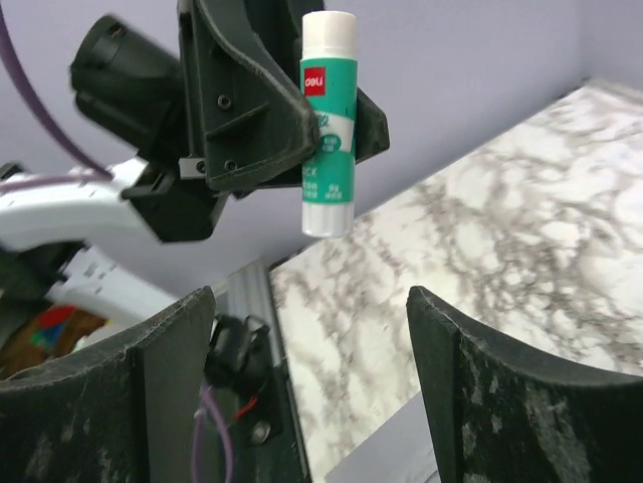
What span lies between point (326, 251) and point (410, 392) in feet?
1.11

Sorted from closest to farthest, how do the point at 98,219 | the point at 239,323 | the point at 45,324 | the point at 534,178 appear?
the point at 98,219, the point at 239,323, the point at 534,178, the point at 45,324

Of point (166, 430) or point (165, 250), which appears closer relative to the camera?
point (166, 430)

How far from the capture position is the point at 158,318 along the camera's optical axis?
0.11 meters

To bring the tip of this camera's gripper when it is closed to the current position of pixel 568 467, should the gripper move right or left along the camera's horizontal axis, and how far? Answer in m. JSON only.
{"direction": "right", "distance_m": 0.041}

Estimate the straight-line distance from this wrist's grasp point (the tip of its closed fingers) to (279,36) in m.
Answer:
0.13

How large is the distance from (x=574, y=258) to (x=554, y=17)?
46.4 centimetres

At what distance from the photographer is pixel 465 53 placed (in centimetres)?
69.7

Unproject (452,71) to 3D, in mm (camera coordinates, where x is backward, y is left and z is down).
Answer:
(-711, -233, -313)

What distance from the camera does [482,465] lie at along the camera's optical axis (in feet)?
0.26

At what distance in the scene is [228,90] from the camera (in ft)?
0.60

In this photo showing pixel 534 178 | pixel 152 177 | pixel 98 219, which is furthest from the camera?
pixel 534 178

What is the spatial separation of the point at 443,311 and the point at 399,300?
0.52 meters

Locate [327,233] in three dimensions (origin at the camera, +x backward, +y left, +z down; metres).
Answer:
(-0.138, -0.001, -0.004)

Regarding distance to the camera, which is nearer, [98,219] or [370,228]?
[98,219]

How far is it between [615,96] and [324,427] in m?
0.73

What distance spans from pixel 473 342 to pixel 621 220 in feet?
1.88

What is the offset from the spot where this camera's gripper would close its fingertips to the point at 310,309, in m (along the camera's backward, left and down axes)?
(-0.545, 0.018, 0.095)

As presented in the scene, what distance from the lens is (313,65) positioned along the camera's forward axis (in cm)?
12.4

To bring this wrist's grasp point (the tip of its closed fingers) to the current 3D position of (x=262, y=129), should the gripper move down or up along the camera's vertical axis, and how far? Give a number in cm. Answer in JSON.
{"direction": "up", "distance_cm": 6.6}

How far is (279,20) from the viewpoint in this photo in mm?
188

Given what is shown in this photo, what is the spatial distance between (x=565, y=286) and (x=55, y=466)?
0.57 m

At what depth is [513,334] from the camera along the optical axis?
0.49m

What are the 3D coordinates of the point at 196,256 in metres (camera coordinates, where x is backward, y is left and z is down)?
(-0.823, 0.268, 0.024)

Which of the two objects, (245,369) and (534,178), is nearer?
(245,369)

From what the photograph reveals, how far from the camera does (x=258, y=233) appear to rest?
82.8 centimetres

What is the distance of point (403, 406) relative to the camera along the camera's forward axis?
1.655 feet
